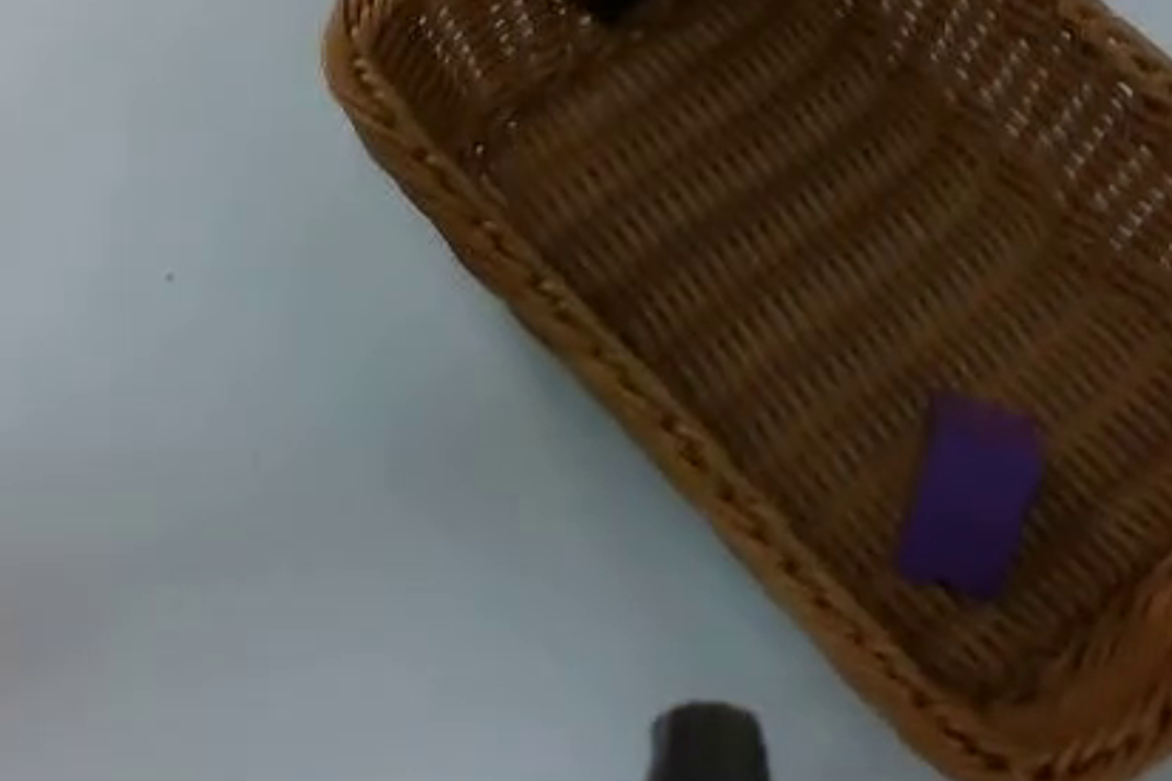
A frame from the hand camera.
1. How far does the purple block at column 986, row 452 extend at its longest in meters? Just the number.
0.055
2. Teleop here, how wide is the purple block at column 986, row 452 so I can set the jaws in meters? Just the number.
0.029
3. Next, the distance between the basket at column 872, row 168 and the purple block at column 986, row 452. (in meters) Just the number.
0.119
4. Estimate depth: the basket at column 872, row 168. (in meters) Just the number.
0.545
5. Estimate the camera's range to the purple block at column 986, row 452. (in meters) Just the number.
0.465
